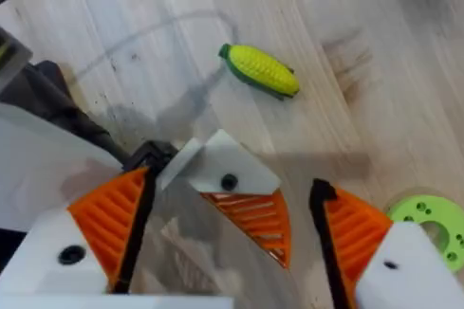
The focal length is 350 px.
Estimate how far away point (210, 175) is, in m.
0.218
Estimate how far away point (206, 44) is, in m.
0.394
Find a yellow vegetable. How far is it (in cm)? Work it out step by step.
Pixel: (255, 66)
Opposite edges: (220, 50), (298, 89)
Size in the image = √((298 − 220)² + (89 − 50)²) = 87 px
Real size ≈ 9.3 cm
Depth = focal length × real size / size in the image = 350 × 9.3 / 87 = 37.4 cm
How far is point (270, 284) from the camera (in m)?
0.394
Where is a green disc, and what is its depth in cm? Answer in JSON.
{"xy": [428, 209], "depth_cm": 36.0}
